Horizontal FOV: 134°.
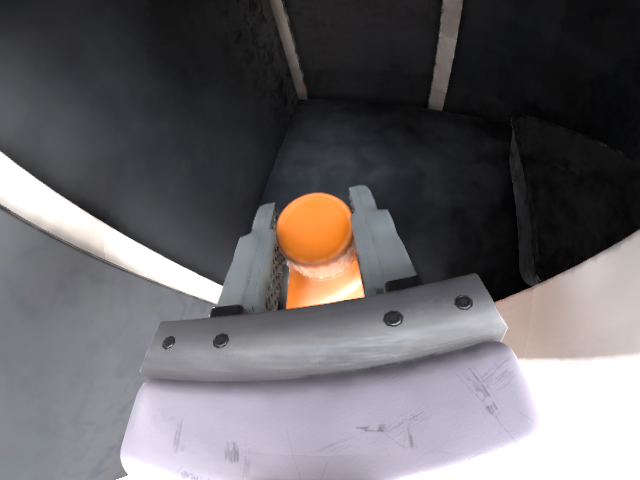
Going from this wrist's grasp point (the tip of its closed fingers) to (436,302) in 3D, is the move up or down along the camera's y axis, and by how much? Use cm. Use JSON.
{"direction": "down", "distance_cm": 2.8}

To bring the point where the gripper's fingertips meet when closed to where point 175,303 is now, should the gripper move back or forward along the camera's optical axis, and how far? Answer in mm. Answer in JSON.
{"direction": "forward", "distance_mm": 149}

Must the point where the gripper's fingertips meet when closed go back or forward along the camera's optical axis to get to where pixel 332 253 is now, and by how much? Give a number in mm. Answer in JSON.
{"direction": "back", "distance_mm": 32}

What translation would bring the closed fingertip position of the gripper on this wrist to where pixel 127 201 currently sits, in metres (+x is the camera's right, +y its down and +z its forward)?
(-0.217, -0.030, 0.104)

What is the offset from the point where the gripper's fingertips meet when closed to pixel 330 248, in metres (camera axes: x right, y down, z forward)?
(0.006, 0.017, -0.031)

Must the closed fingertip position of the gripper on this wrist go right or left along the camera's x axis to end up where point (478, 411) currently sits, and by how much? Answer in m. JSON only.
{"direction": "right", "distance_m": 0.030}

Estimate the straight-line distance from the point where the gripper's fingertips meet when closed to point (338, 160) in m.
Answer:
0.48

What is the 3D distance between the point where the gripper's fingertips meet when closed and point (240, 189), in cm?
39.4

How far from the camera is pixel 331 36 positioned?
1.675ft

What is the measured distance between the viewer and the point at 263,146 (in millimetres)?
567

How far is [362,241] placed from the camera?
0.338ft

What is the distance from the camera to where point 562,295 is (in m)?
0.08

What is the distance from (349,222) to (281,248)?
0.110 feet

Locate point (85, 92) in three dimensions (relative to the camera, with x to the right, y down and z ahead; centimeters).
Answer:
(-22.5, -14.1, 16.7)

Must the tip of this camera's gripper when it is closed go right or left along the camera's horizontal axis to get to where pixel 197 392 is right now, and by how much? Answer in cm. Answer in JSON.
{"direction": "left", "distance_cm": 2.6}

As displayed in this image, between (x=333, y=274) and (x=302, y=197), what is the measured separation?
0.04m

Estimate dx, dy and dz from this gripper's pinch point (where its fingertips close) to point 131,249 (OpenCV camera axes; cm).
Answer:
(-20.1, 2.4, 9.4)

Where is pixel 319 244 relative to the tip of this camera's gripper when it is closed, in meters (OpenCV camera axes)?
(0.001, 0.015, -0.029)

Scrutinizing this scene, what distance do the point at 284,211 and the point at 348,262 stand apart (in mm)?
40

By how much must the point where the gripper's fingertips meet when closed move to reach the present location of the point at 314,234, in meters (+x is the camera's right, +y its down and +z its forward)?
(-0.001, 0.011, -0.027)
